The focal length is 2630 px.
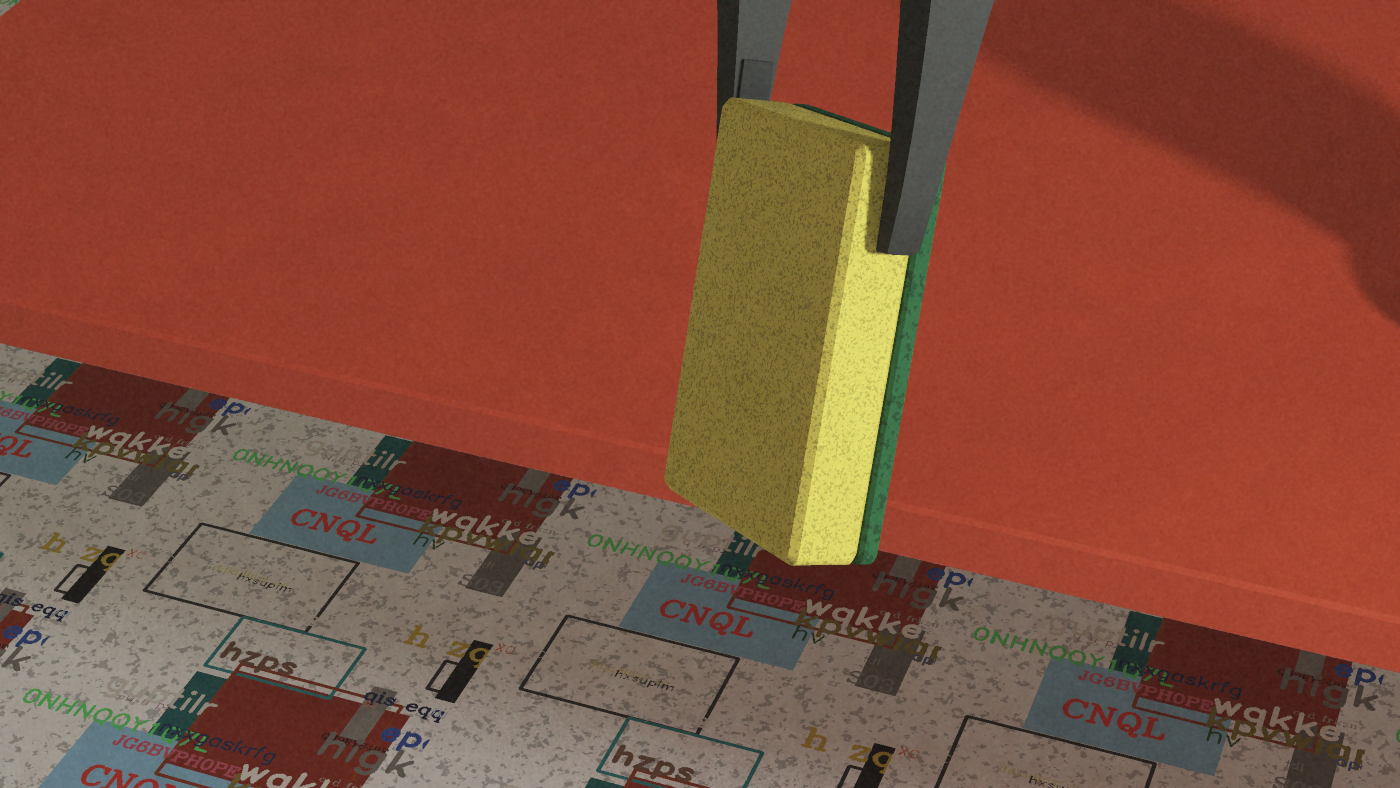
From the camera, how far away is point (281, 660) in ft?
6.690

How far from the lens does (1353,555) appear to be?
103.7 centimetres

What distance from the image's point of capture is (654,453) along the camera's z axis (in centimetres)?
109.3

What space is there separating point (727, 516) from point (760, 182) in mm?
91

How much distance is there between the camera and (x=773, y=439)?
2.287 ft

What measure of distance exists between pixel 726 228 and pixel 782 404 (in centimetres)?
5.7

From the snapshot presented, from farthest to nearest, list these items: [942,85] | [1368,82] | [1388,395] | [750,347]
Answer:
1. [1368,82]
2. [1388,395]
3. [750,347]
4. [942,85]

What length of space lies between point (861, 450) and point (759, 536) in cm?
3.7

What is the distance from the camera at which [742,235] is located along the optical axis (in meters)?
0.713

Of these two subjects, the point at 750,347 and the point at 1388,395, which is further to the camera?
the point at 1388,395

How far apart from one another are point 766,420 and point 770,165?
0.223 ft

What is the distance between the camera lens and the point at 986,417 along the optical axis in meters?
1.111

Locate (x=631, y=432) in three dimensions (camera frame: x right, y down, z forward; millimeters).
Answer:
(-29, 16, 1101)

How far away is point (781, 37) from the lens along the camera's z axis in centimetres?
73.7

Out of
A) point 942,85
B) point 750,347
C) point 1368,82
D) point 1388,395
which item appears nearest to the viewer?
point 942,85

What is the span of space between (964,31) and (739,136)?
8.5 centimetres

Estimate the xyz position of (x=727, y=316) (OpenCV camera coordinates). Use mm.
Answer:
(8, -21, 719)

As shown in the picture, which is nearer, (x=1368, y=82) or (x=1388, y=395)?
(x=1388, y=395)

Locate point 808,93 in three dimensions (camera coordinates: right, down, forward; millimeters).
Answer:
(55, -153, 1339)

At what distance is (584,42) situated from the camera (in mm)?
1383

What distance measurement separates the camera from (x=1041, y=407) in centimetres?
111.8

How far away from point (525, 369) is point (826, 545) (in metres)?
0.462

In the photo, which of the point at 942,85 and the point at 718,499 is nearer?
the point at 942,85
